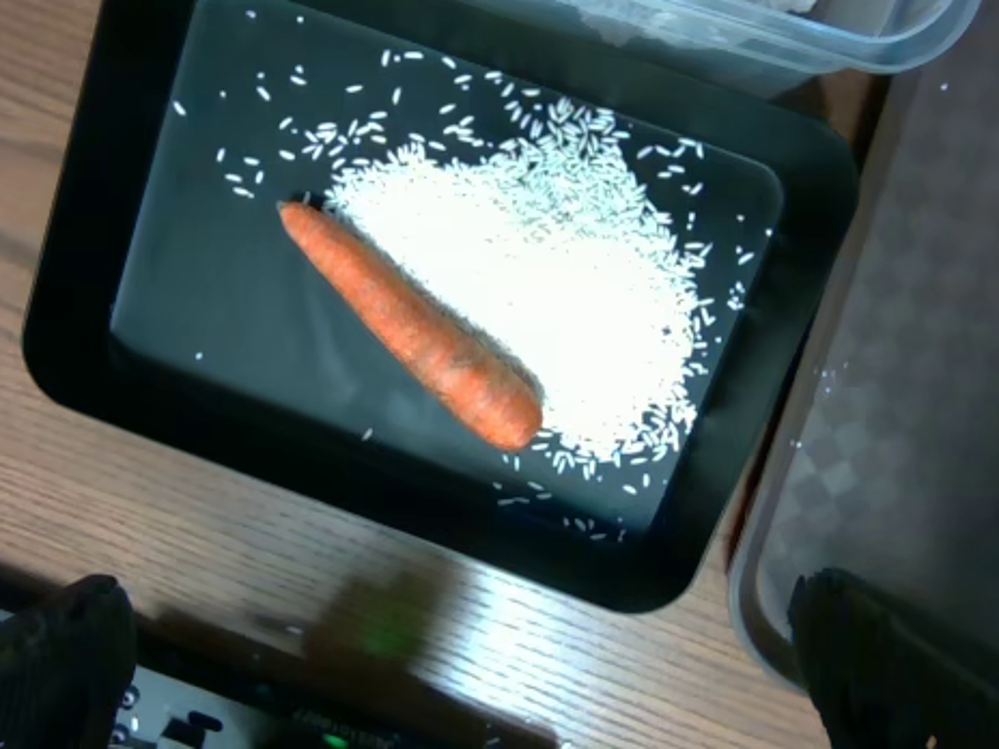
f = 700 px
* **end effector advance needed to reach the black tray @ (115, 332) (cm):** 20.8
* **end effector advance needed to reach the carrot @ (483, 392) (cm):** 16.4
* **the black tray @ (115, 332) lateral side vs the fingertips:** left
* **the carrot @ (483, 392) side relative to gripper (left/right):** right
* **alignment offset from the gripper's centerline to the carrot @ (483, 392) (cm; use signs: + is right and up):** [1.1, -5.5]
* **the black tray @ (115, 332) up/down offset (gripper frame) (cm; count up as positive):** -4.9
